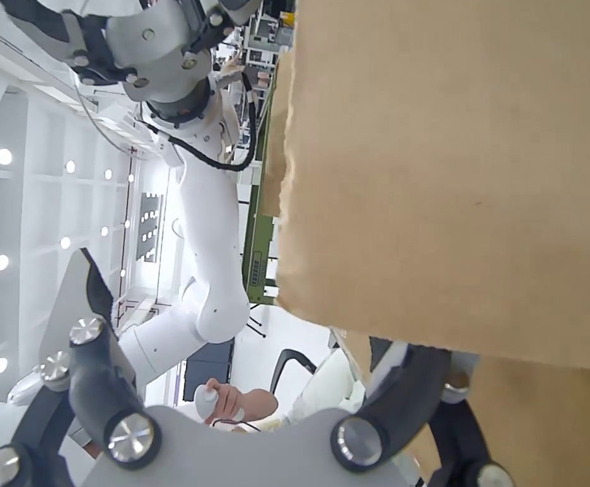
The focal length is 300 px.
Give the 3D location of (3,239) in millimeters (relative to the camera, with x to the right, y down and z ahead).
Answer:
(-4543, -46, 4022)

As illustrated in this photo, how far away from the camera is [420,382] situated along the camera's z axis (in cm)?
7.1

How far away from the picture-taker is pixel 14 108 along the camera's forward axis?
383.0cm

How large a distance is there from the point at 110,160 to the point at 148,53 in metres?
7.405

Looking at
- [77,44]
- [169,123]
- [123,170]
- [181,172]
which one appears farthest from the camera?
[123,170]

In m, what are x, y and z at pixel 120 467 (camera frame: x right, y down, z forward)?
(-0.032, 0.041, 0.050)

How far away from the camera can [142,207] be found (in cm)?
683.2

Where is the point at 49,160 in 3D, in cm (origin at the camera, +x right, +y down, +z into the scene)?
(-420.3, -141.0, 451.6)

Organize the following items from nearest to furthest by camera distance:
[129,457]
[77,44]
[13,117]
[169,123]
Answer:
[129,457]
[77,44]
[169,123]
[13,117]

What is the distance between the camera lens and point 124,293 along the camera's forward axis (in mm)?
6795

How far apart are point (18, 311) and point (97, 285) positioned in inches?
238.74

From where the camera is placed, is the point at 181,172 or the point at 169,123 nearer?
the point at 169,123

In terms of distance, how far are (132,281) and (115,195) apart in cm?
208.0

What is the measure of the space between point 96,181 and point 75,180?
0.584m

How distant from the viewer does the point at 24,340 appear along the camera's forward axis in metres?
4.449

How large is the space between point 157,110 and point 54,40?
105 mm

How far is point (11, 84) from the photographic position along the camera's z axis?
363.2 centimetres

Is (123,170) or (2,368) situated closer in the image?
(2,368)

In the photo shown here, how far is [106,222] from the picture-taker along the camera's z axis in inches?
244.79

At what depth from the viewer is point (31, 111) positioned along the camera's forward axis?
4.007 m

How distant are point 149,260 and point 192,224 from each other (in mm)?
7357

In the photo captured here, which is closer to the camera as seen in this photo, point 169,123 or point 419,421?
point 419,421

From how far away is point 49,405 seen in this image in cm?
6.7
